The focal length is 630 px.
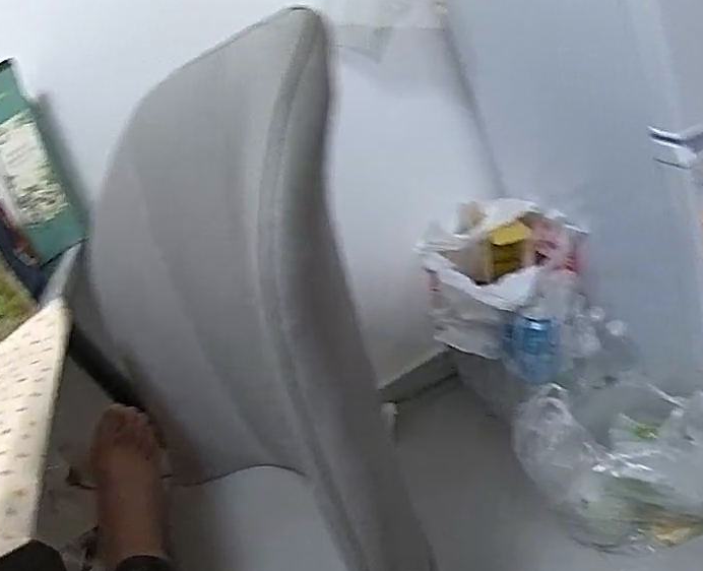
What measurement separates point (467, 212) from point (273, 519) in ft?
2.470

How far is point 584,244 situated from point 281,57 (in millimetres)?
781

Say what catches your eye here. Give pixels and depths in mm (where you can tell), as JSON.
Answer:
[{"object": "clear trash bag", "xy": [636, 463]}, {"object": "grey chair", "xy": [265, 341], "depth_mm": 383}]

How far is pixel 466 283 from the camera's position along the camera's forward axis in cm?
100.9

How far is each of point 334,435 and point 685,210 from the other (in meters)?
0.605

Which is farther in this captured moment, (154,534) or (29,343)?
(154,534)

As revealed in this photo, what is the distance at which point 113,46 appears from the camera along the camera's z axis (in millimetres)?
986

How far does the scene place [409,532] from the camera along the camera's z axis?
494 millimetres

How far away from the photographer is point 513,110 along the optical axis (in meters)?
1.042

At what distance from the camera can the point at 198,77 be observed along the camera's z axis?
604 millimetres

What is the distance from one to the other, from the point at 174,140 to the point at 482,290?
0.559 m

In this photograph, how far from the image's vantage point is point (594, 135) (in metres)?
0.865

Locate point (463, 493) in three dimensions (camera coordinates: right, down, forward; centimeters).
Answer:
(20.6, 38.6, 110.3)

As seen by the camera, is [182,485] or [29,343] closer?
[29,343]

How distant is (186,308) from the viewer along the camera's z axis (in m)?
0.683

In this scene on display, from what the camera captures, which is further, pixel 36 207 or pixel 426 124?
pixel 426 124

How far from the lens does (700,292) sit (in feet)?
2.606

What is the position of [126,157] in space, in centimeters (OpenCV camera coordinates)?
(-26.3, -15.9, 68.6)
